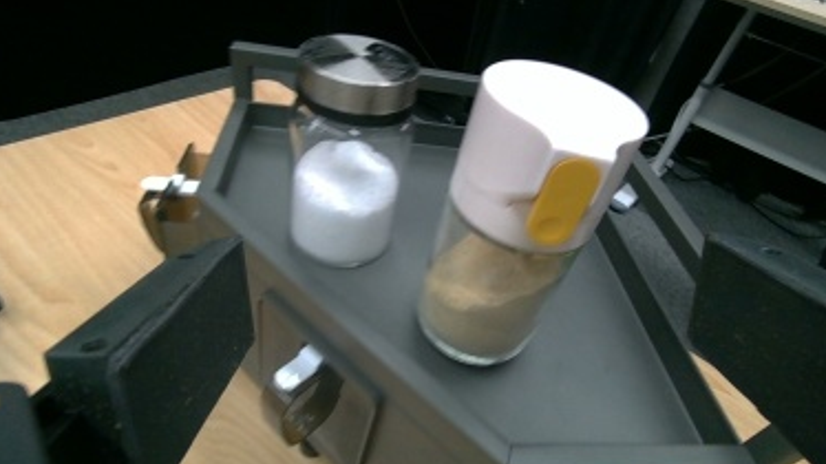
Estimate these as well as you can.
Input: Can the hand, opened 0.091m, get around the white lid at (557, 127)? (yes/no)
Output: Yes.
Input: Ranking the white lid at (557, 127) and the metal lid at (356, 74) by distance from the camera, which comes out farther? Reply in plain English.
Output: The metal lid is farther.
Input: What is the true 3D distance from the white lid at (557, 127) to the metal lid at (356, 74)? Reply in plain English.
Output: Somewhere around 0.092m.
